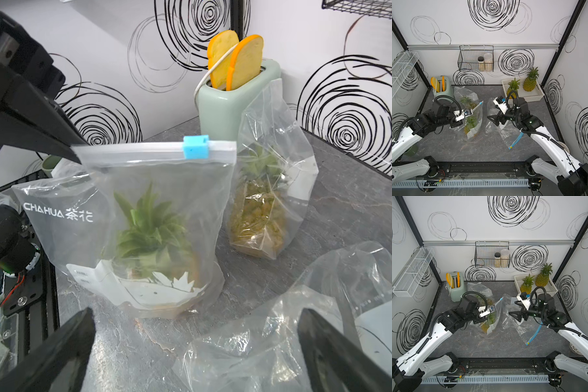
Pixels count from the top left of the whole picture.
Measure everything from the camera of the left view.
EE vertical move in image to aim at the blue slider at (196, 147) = up
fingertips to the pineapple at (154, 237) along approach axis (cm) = 10.9
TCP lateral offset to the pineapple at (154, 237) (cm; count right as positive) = -4.3
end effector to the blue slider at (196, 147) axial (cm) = 7.8
